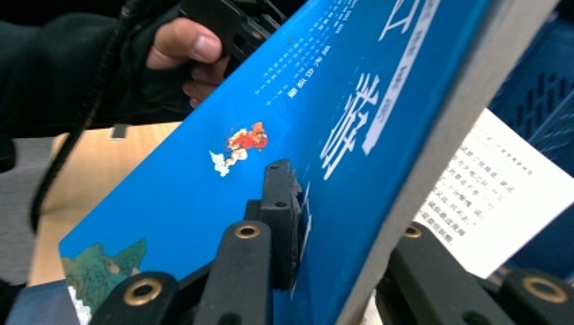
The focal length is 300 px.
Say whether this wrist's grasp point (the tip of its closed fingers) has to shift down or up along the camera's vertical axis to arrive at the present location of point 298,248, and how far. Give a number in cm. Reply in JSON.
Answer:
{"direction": "down", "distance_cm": 1.7}

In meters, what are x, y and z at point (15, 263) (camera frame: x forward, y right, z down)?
(0.946, -0.875, 0.326)

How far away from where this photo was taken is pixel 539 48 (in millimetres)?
325

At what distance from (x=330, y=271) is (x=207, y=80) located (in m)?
0.207

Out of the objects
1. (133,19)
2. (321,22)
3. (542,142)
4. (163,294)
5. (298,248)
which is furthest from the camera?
(542,142)

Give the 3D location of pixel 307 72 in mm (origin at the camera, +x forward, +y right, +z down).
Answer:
(145, 11, -44)

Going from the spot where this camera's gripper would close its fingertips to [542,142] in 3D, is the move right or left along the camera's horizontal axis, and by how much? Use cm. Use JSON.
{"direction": "right", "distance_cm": 22.3}

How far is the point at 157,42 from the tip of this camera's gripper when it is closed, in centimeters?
17.4

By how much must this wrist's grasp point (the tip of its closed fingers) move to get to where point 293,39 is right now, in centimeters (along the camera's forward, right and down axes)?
(4.5, -0.5, -7.2)

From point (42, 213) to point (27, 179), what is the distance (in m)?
1.221

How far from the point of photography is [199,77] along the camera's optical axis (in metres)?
0.235

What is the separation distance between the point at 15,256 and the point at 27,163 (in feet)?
1.801

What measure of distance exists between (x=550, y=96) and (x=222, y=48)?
14.03 inches

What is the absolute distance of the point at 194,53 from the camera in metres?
0.196

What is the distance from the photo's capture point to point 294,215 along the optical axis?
8.2 cm

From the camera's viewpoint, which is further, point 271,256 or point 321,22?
point 321,22

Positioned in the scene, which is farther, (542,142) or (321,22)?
(542,142)

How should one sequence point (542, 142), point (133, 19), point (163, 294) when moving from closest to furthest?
point (163, 294), point (133, 19), point (542, 142)

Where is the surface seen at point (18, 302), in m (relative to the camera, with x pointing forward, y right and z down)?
(0.254, -0.232, 0.122)

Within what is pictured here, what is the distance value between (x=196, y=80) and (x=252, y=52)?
0.252ft

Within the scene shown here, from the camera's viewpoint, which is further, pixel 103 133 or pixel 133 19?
pixel 103 133

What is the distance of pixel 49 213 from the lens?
336 mm

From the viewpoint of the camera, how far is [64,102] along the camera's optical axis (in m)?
0.273

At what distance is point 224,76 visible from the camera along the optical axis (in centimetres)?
22.8

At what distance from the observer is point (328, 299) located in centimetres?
6.1

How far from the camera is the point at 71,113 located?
11.12 inches

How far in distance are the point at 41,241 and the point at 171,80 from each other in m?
0.230
